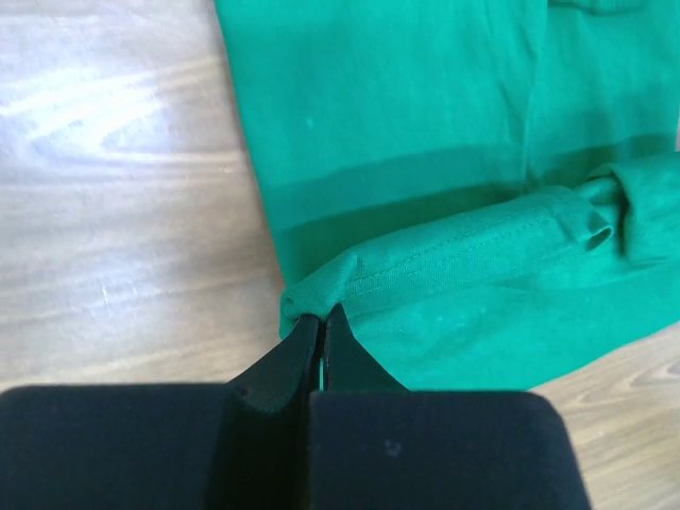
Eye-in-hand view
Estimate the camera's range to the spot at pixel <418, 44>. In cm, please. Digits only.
17.3
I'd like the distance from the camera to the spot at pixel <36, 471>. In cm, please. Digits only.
3.0
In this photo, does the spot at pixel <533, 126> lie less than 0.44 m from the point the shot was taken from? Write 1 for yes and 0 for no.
1
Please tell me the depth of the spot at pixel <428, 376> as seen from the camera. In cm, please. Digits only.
22.7
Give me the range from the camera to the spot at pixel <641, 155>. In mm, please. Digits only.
224
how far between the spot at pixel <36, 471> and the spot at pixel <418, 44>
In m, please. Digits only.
0.186
